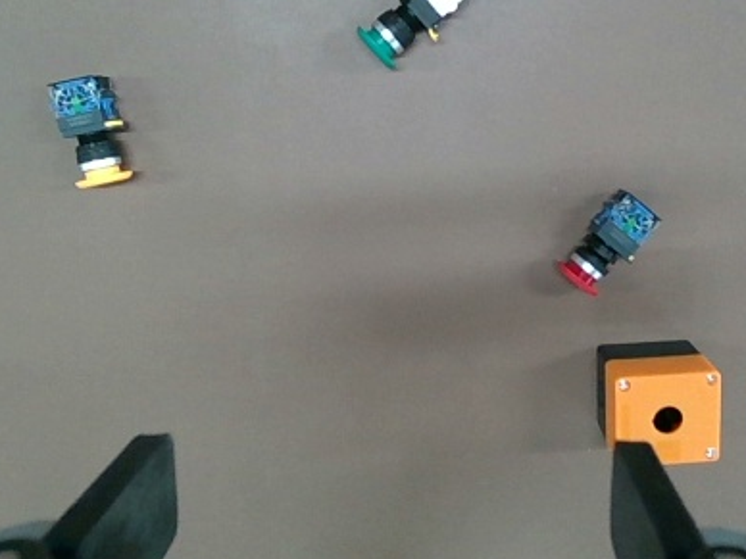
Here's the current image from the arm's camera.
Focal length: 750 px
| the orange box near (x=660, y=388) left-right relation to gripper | Right |
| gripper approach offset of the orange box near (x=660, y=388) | 0.36 meters |
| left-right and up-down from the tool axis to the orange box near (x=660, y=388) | Right by 0.17 meters, down by 0.13 meters |
